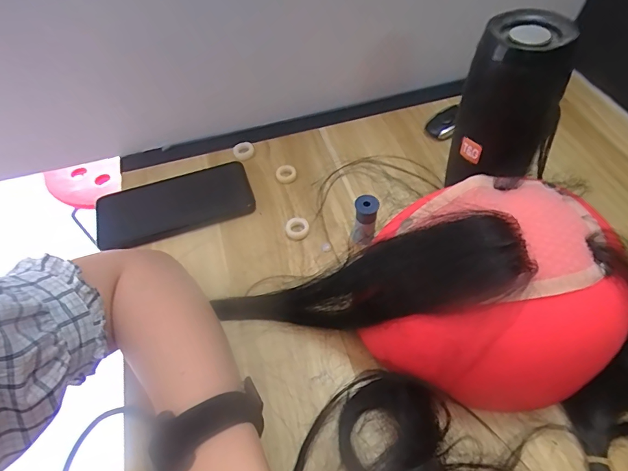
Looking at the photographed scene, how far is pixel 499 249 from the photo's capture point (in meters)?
0.234

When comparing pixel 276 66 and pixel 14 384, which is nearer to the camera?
pixel 14 384

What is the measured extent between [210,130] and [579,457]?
0.463m

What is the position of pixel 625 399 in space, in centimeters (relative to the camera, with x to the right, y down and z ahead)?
(23.0, 12.1, 29.7)

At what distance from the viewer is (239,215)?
16.85 inches

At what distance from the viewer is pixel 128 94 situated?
36.0 centimetres

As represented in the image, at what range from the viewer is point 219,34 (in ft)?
0.945

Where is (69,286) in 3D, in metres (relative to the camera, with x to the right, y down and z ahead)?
(-0.163, 0.034, 0.267)

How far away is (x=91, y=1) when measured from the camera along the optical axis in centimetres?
19.1

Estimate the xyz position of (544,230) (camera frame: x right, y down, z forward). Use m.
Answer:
(0.143, -0.003, 0.249)

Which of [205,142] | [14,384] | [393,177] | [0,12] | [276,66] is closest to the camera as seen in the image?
[14,384]

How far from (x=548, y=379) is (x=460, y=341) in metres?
0.081

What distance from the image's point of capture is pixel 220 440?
22.3cm

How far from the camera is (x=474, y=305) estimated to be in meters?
0.236

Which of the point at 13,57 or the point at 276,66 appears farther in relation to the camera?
the point at 276,66

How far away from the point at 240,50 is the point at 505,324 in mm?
287

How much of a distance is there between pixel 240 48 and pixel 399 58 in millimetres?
247

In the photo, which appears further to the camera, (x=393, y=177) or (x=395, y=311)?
(x=393, y=177)

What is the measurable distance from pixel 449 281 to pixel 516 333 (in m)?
0.050

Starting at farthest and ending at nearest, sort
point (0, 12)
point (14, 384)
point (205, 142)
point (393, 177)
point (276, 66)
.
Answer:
point (205, 142) > point (393, 177) > point (276, 66) > point (0, 12) > point (14, 384)

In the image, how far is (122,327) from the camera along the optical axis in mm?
303

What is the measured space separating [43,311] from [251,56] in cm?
25.8

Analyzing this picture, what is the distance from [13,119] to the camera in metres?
0.398
